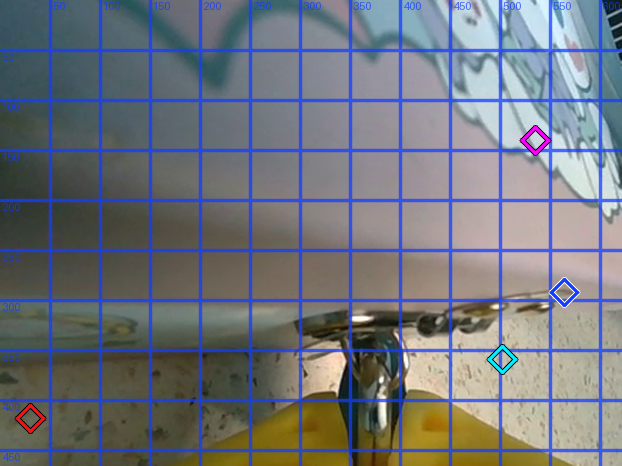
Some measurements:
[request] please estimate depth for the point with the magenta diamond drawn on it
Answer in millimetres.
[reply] 53
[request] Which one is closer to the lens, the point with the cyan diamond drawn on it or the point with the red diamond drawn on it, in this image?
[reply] point with the red diamond drawn on it
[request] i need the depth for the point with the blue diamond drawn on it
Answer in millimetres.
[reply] 60
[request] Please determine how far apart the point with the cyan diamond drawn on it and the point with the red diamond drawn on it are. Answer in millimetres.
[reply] 169
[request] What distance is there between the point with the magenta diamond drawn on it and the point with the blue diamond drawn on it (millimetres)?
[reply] 18
